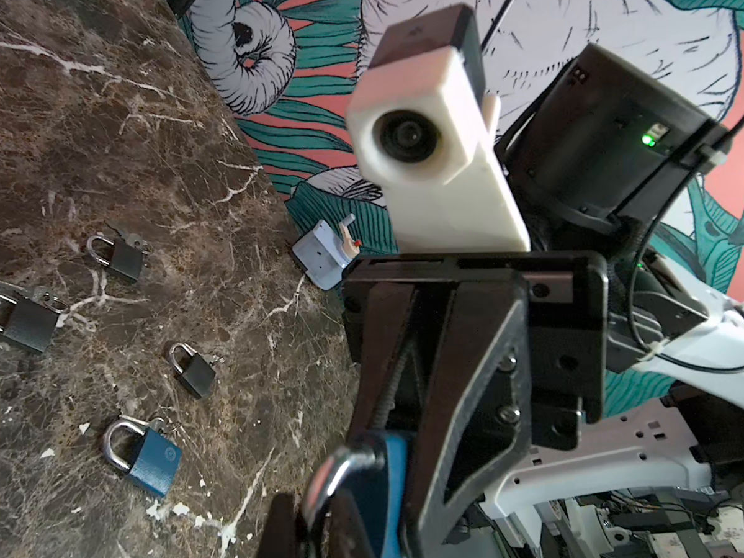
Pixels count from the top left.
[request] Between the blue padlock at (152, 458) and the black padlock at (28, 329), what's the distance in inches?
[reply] ~5.0 inches
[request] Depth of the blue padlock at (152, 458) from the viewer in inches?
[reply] ~12.7 inches
